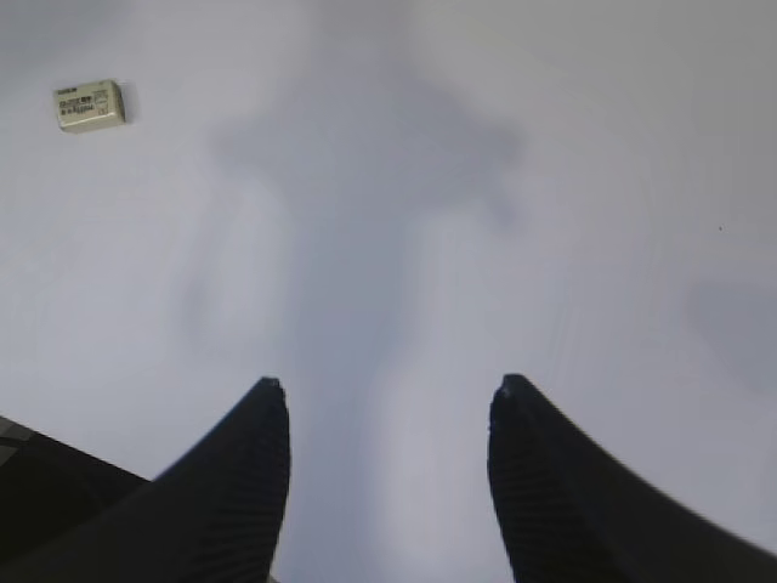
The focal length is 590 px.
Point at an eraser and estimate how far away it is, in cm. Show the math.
Location: (89, 106)
Edges: (86, 84), (94, 129)
Apparent span = √((94 - 86)² + (129 - 84)²) = 46 px
Real span ≈ 2.4 cm
Distance = focal length × real span / apparent span = 590 × 2.4 / 46 = 30.8 cm
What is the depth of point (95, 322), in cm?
33.7
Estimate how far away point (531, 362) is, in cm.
33.2
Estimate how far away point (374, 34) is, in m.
0.34
